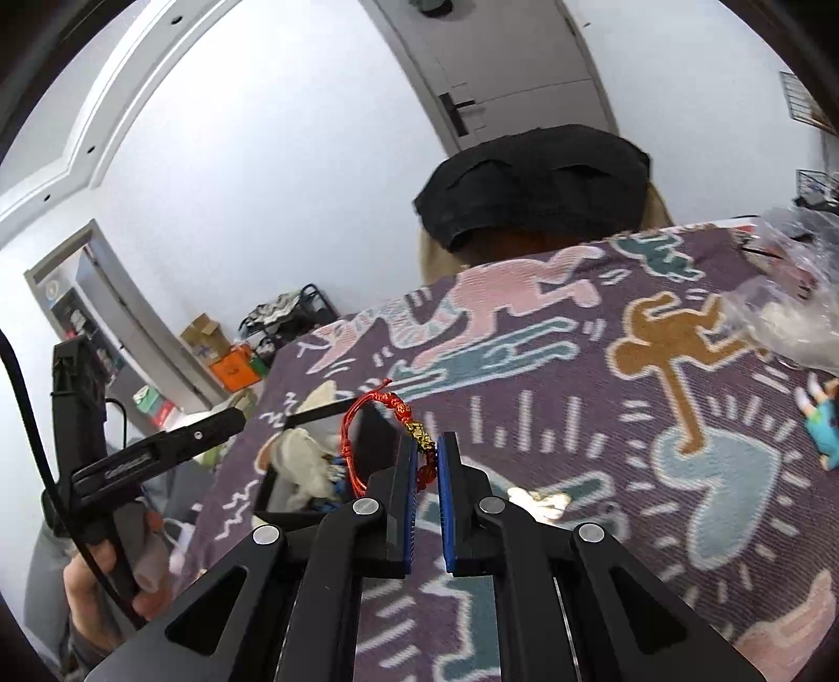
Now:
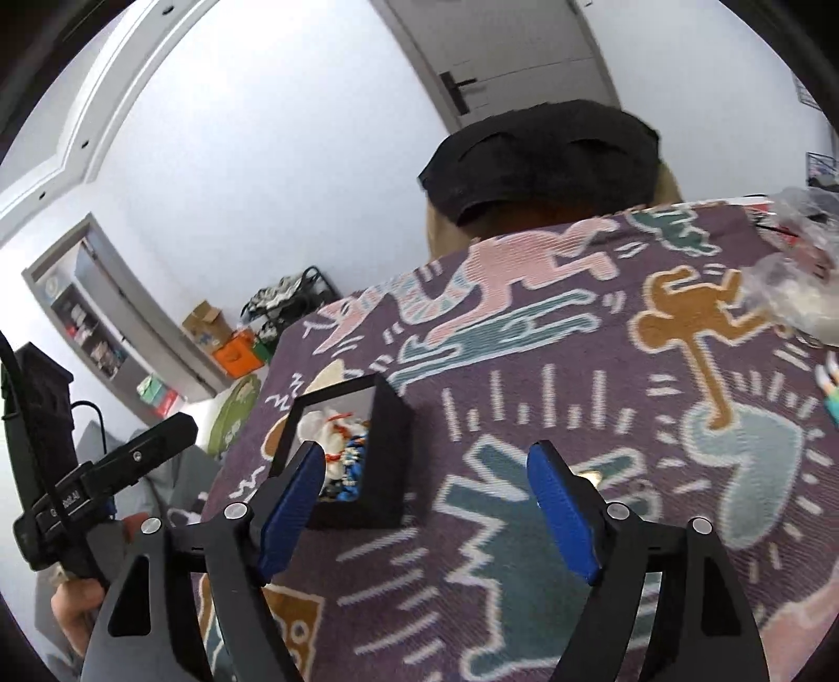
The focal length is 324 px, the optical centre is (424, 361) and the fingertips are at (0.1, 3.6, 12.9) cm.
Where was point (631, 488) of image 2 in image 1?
[599, 510]
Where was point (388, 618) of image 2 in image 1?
[367, 624]
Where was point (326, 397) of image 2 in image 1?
[318, 417]
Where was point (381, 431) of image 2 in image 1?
[366, 451]
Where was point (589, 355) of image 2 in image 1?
[566, 382]
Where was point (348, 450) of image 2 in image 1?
[335, 467]
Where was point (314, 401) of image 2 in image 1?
[306, 420]
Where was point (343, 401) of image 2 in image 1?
[333, 421]
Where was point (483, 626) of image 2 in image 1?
[455, 634]
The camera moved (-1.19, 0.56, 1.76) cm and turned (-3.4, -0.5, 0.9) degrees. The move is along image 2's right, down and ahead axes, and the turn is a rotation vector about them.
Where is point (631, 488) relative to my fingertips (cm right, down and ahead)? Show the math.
In image 1: (599, 510)
Lens distortion: too large to triangulate
Depth by eye ≈ 16.7 cm
Right of the camera ≈ 13.4 cm
Down from the camera ≈ 8.3 cm
Offset = (right, down, depth) - fingertips = (13.4, 8.3, 16.7) - (0.1, 3.6, 12.9) = (13.3, 4.7, 3.8) cm
Between the fingers? no
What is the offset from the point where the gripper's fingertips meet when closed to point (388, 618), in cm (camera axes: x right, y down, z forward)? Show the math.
In image 1: (367, 624)
Lens distortion: too large to triangulate
Depth by eye ≈ 17.3 cm
Right of the camera ≈ -2.6 cm
Down from the camera ≈ 18.1 cm
Offset = (right, down, depth) - fingertips = (-2.6, 18.1, 17.3) - (0.1, 3.6, 12.9) = (-2.7, 14.5, 4.4) cm
Between the fingers? no
